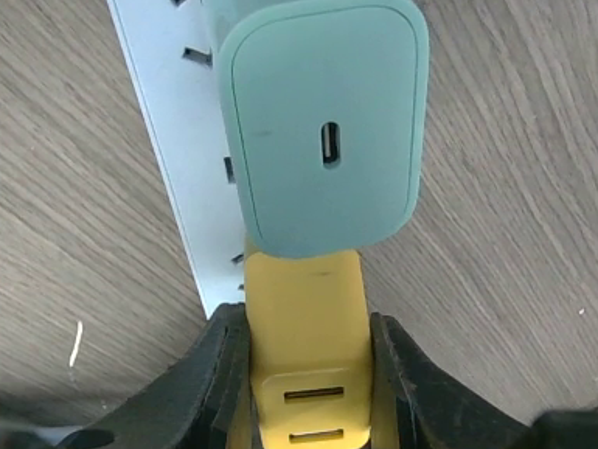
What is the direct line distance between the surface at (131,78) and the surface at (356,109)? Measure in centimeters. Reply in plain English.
The surface at (131,78) and the surface at (356,109) are 9.0 cm apart.
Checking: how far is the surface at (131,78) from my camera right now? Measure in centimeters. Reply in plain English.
The surface at (131,78) has a depth from the camera of 15.9 cm.
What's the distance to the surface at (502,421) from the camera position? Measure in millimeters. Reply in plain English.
The z-distance from the camera to the surface at (502,421) is 77 mm.
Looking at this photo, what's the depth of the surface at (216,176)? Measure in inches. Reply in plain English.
The surface at (216,176) has a depth from the camera of 6.9 in.
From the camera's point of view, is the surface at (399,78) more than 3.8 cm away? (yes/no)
yes
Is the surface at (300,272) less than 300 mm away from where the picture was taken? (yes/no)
yes
